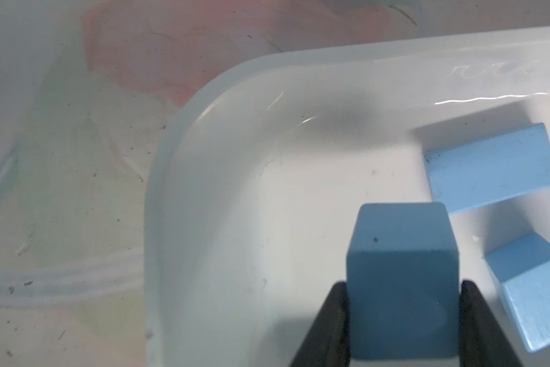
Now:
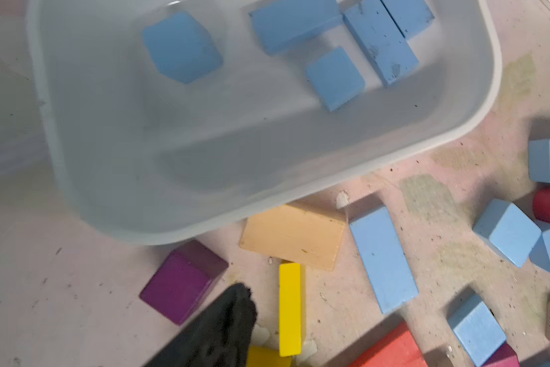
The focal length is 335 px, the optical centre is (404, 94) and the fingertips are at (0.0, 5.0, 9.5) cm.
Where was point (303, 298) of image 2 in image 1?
out of view
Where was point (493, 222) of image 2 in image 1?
out of view
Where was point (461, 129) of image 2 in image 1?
out of view
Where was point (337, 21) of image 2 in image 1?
[549, 188]
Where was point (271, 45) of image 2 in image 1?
[449, 208]
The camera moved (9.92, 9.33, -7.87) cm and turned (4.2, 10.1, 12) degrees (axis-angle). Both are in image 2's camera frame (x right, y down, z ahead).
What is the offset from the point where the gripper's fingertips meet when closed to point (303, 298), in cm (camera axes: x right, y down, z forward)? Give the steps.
Same point in image 1: out of view, so can't triangulate
Estimated depth: about 21.7 cm
Right of the camera: about -6.5 cm
Down from the camera: about 12.3 cm
From the fingertips = (right, down, depth) - fingertips = (-6.5, 12.3, 21.7) - (0.0, 5.0, 9.5) = (-6.5, 7.3, 12.2) cm
Would closing now pinch that exact spot? no
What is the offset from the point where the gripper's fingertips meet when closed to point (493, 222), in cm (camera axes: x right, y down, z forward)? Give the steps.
Same point in image 1: out of view, so can't triangulate
Estimated depth: about 23.6 cm
Right of the camera: about 6.3 cm
Down from the camera: about 8.4 cm
From the fingertips = (right, down, depth) - fingertips = (6.3, 8.4, 23.6) - (0.0, 5.0, 9.5) = (6.3, 3.4, 14.1) cm
Would closing now pinch that exact spot? no
